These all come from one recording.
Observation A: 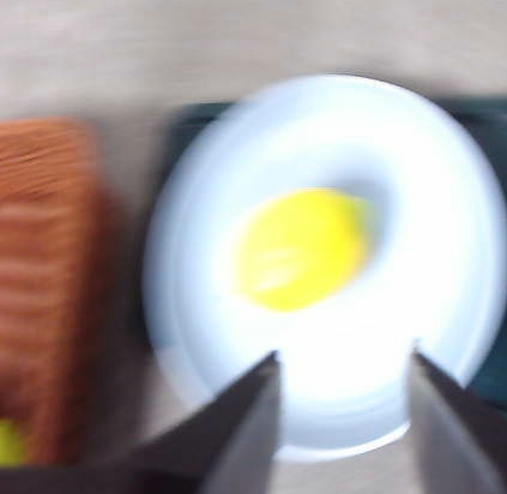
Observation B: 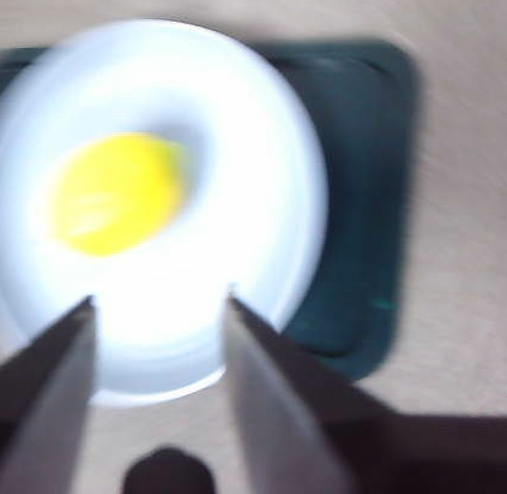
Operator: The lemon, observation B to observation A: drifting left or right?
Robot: right
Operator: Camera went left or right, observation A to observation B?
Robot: right
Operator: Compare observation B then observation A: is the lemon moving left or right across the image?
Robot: right
